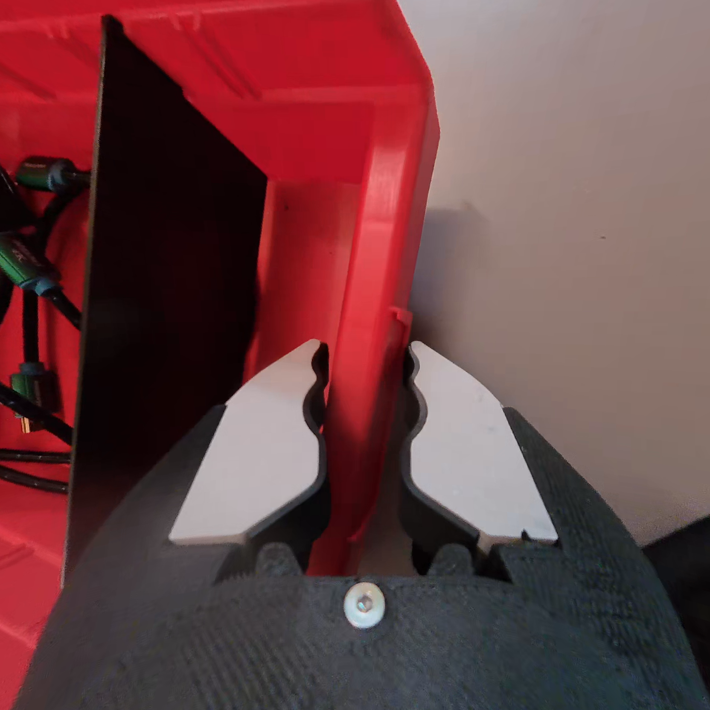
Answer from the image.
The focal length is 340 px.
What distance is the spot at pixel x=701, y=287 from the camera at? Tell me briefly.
Roughly 0.118 meters from the viewpoint.
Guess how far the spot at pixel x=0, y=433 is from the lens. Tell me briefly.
I'd say 0.235 meters.
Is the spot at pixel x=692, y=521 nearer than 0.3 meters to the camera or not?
yes
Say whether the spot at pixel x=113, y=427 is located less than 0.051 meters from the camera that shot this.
no
